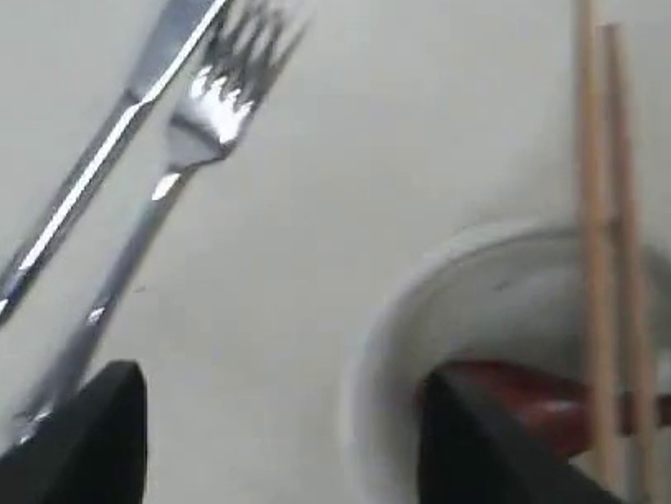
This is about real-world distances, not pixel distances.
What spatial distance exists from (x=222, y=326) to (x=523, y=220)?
11.2 centimetres

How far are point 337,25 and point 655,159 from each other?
11.1 cm

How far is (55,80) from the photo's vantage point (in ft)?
0.94

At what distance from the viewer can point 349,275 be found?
28.9cm

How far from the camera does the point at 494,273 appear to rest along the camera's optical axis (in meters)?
0.28

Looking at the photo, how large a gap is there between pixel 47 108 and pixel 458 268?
0.16 m

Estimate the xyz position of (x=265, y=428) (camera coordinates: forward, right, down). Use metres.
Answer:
(0.303, -0.026, 0.065)

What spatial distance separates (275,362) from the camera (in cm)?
29.8

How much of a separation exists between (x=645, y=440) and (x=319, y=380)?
10.6 centimetres

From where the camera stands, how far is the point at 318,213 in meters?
0.29

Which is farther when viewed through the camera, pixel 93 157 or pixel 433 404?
pixel 93 157

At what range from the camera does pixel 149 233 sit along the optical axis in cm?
29.4

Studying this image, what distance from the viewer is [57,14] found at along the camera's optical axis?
0.931ft

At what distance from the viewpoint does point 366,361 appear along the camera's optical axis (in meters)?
0.29

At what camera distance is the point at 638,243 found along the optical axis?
26.9 cm

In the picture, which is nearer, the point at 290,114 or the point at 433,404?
the point at 433,404

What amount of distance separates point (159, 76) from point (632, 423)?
7.55 inches

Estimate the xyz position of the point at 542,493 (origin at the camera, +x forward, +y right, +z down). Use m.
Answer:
(0.086, 0.021, 0.024)

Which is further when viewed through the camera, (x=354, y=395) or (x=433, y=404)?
(x=354, y=395)

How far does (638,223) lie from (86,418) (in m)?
0.22

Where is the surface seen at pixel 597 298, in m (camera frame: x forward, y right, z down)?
(0.264, 0.081, 0.014)
